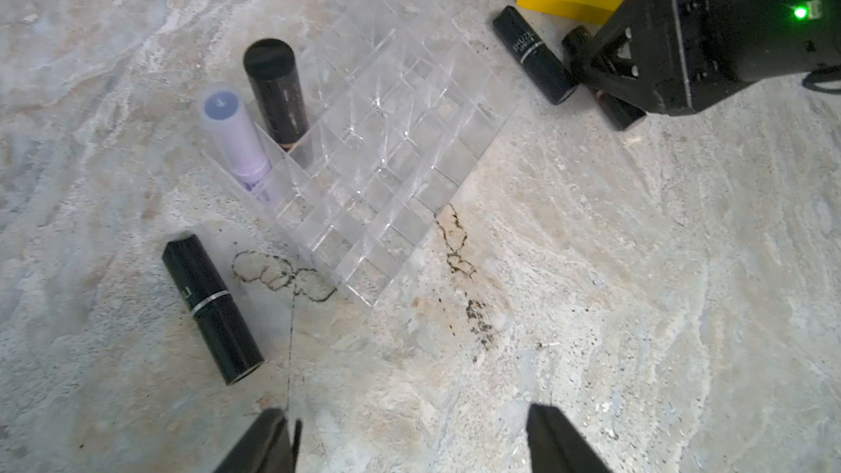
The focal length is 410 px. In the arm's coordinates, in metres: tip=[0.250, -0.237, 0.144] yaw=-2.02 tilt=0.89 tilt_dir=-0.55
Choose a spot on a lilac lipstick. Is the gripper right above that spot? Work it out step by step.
Lilac lipstick: pixel (236, 137)
Where the gripper would land: (378, 404)
Error right in the image: about -0.064 m
Error up in the image: about 0.092 m
Image right, in the arm's axes = (cos(yaw), sin(yaw)) = (cos(-2.02), sin(-2.02)) = (-0.434, -0.901)
Image up, in the arm's axes = (-sin(yaw), cos(yaw)) = (0.901, -0.434)
Move = error right * image right + error up * image up = -0.064 * (-0.434, -0.901) + 0.092 * (0.901, -0.434) = (0.111, 0.018) m
New position = tip + move = (0.250, -0.237) + (0.111, 0.018) = (0.361, -0.219) m
Length of the move = sqrt(0.111^2 + 0.018^2) = 0.112 m
Lined up (within 0.02 m)? 0.112 >= 0.02, so no
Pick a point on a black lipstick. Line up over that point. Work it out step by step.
Black lipstick: pixel (274, 88)
Where the gripper would land: (378, 404)
Error right in the image: about -0.052 m
Error up in the image: about 0.113 m
Image right, in the arm's axes = (cos(yaw), sin(yaw)) = (cos(-2.02), sin(-2.02)) = (-0.434, -0.901)
Image up, in the arm's axes = (-sin(yaw), cos(yaw)) = (0.901, -0.434)
Move = error right * image right + error up * image up = -0.052 * (-0.434, -0.901) + 0.113 * (0.901, -0.434) = (0.124, -0.002) m
New position = tip + move = (0.250, -0.237) + (0.124, -0.002) = (0.374, -0.239) m
Length of the move = sqrt(0.124^2 + (-0.002)^2) = 0.124 m
Lined up already (within 0.02 m)? 0.124 >= 0.02, so no
